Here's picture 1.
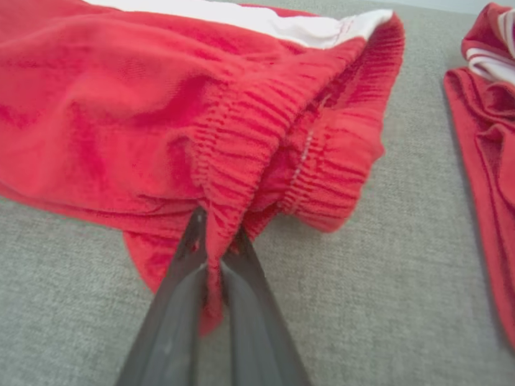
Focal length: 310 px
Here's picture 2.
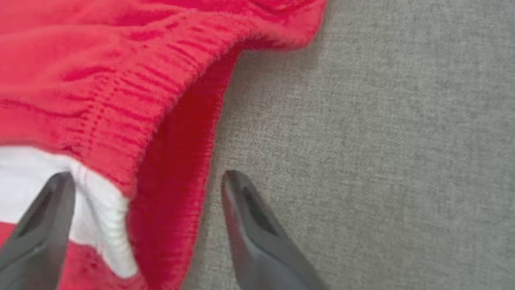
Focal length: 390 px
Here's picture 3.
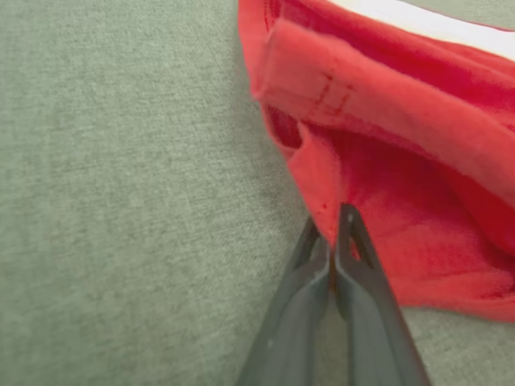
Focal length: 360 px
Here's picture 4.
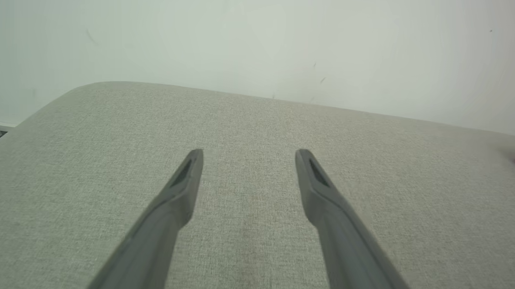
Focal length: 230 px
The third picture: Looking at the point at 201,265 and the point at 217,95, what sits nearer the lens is the point at 201,265.
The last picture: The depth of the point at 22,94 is twenty-one inches.
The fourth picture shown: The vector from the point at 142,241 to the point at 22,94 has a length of thirty inches.
